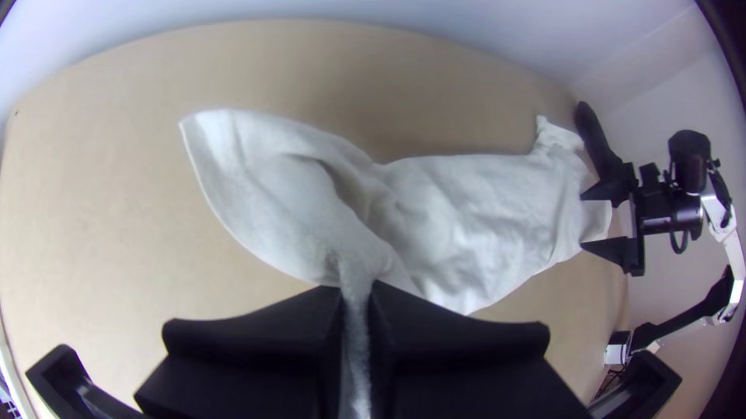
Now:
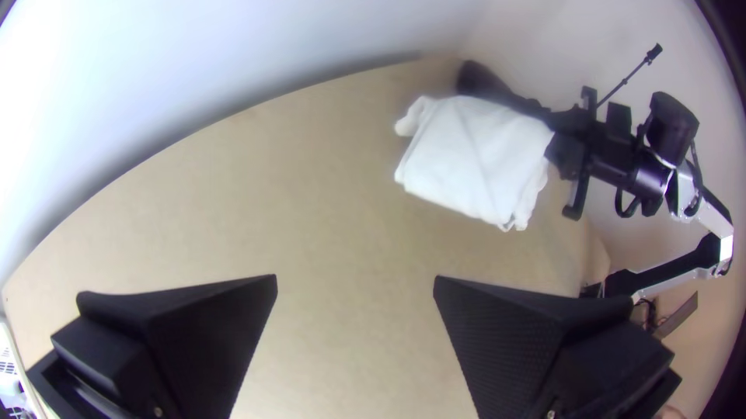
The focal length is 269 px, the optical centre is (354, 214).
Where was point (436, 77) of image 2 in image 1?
[563, 102]
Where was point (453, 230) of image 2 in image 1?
hidden
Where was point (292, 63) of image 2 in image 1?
[466, 26]
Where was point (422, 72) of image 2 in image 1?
[555, 92]
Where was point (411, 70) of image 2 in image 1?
[549, 86]
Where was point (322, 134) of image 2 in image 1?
[502, 97]
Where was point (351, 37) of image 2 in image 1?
[513, 33]
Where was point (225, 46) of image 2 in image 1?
out of view
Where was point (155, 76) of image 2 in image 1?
out of view
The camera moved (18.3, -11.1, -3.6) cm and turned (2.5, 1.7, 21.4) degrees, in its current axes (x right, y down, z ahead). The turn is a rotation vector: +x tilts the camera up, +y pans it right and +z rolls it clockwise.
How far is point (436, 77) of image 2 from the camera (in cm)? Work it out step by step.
In image 1: (563, 102)
Lens distortion: too large to triangulate
Depth by eye ~ 53.2 cm
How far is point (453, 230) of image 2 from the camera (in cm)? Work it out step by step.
In image 1: hidden, so can't triangulate
Depth by eye ~ 37.6 cm
